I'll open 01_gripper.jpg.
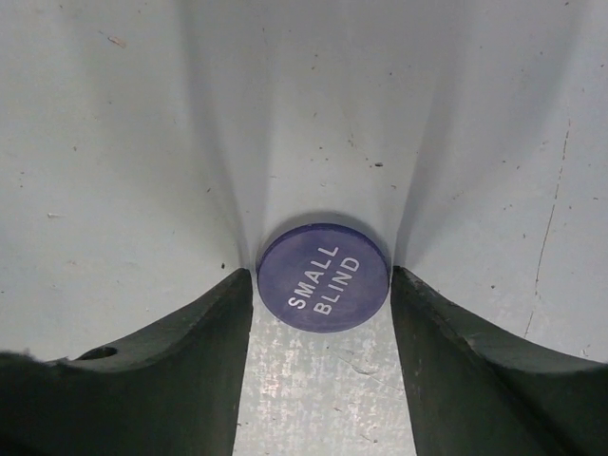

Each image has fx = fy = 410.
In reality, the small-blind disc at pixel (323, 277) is 4.7 centimetres wide.
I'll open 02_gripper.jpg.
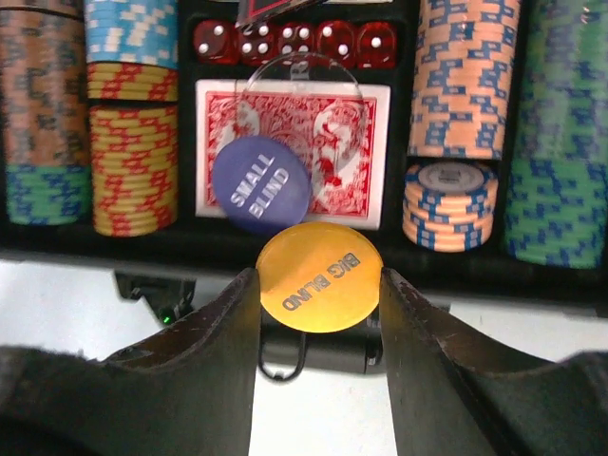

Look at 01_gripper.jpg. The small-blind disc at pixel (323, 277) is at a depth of 14.6 centimetres.
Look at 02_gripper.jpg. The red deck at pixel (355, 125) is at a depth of 18.1 centimetres.
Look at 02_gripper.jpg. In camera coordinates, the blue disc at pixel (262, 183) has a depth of 18.2 centimetres.
